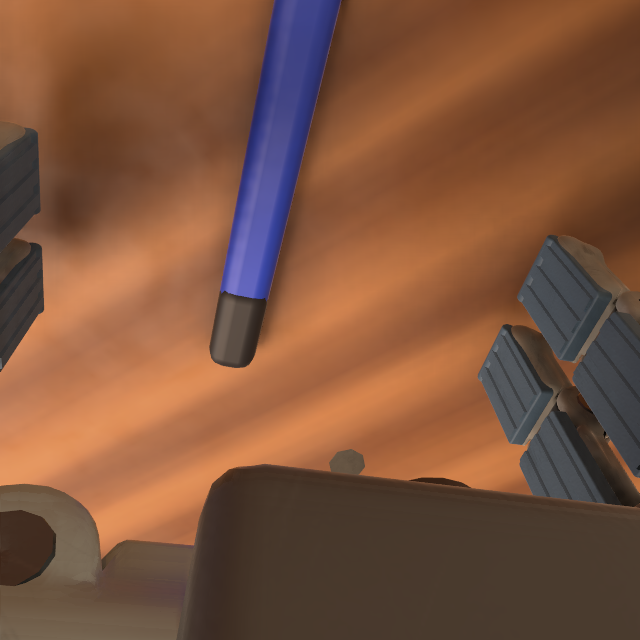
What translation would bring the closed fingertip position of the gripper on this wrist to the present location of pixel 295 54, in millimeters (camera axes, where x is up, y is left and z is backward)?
(45, -2, 22)

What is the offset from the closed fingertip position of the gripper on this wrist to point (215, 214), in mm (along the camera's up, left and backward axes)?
(16, 21, -9)

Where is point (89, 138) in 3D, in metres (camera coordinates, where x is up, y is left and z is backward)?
(0.045, 0.057, -0.145)

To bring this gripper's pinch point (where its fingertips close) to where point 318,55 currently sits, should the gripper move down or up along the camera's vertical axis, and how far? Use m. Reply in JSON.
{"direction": "up", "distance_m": 0.045}

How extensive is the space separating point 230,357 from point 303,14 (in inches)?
3.68

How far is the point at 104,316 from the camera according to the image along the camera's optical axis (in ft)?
0.576

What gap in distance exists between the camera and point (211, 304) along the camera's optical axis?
0.175 meters

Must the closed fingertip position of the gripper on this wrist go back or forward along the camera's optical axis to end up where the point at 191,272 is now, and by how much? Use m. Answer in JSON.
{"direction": "forward", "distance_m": 0.019}

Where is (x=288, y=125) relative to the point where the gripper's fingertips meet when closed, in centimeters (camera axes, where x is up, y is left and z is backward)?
(3.3, 0.0, 1.3)

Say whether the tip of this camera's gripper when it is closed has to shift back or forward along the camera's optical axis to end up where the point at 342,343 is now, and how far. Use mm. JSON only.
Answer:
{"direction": "forward", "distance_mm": 37}

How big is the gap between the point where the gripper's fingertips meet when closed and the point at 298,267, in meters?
0.020

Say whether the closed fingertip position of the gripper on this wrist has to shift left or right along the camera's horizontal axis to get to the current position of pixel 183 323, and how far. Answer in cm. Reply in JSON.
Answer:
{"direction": "left", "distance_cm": 3.4}

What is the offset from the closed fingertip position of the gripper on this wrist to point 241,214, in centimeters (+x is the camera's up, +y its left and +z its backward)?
(1.4, 1.3, 0.0)

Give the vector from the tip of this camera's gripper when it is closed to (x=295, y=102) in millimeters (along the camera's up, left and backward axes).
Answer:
(37, -2, 16)

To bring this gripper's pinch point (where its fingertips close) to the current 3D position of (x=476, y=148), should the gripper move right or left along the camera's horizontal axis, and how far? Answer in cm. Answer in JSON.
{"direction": "right", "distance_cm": 4.8}

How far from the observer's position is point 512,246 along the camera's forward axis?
16.9 cm

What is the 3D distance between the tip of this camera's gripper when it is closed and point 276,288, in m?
0.025

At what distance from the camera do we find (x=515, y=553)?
3.2cm
